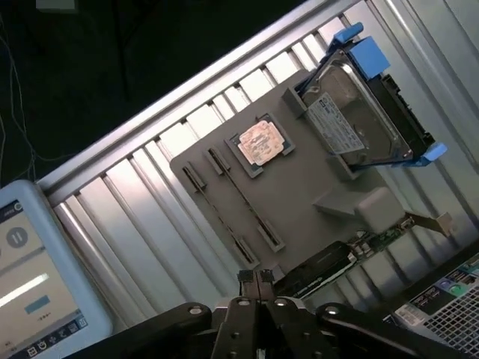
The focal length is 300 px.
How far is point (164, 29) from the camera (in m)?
1.18
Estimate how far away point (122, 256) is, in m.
0.37
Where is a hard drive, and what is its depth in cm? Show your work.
Position in the image: (364, 123)
Edge pixels: (324, 62), (393, 163)
Size in the image = sqrt((393 - 324)^2 + (163 - 62)^2) = 122 px
Actual size: about 10.3 cm
Distance from the camera = focal length * actual size / size in the image = 300 * 10.3 / 122 = 25.3 cm
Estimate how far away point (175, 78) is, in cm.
117.6
